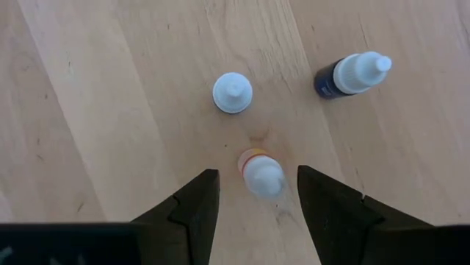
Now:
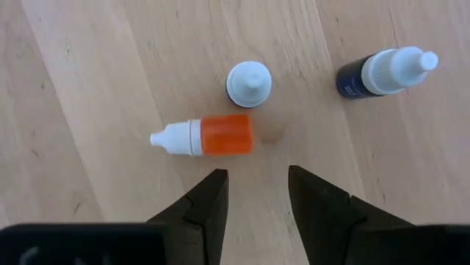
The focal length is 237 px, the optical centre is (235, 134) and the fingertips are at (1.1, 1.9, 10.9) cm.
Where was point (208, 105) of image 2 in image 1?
[200, 109]
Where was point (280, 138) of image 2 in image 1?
[267, 136]
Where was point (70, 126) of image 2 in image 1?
[72, 132]
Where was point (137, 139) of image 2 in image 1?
[135, 143]
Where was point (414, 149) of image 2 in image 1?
[387, 141]
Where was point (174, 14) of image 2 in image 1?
[165, 26]
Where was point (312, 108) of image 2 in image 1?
[294, 108]
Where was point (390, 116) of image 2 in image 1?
[364, 113]
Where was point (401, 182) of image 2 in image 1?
[378, 172]
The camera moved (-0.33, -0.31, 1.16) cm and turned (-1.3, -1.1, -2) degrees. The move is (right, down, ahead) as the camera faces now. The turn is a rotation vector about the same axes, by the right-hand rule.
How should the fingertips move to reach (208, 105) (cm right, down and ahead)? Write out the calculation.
Match in image 1: (200, 109)
Lens distortion: small
Without the rotation = (200, 109) rotated by (1.3, 1.1, 2) degrees = (206, 102)
Shift in y = 102 − 105 = -3 px, too small to triangulate
Depth by eye ≈ 12.1 cm
Right of the camera = (x − centre x) × depth ÷ focal length = (208 − 235) × 12.1 ÷ 237 = -1.4 cm
Down from the camera = (y − centre y) × depth ÷ focal length = (105 − 134) × 12.1 ÷ 237 = -1.5 cm
From the fingertips = (right, down, depth) − fingertips = (-1.4, -1.5, 12.1) − (1.1, 1.9, 10.9) = (-2.5, -3.4, 1.2) cm
If I closed now, would that point be between the fingertips? no
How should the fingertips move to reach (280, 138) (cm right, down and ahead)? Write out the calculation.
Match in image 1: (267, 136)
Lens distortion: small
Without the rotation = (267, 136) rotated by (1.3, 1.1, 2) degrees = (272, 132)
Shift in x = 272 − 280 = -8 px, too small to triangulate
Depth by eye ≈ 12.4 cm
Right of the camera = (x − centre x) × depth ÷ focal length = (280 − 235) × 12.4 ÷ 237 = 2.4 cm
Down from the camera = (y − centre y) × depth ÷ focal length = (138 − 134) × 12.4 ÷ 237 = 0.2 cm
From the fingertips = (right, down, depth) − fingertips = (2.4, 0.2, 12.4) − (1.1, 1.9, 10.9) = (1.3, -1.7, 1.5) cm
If I closed now, would that point be between the fingertips? no
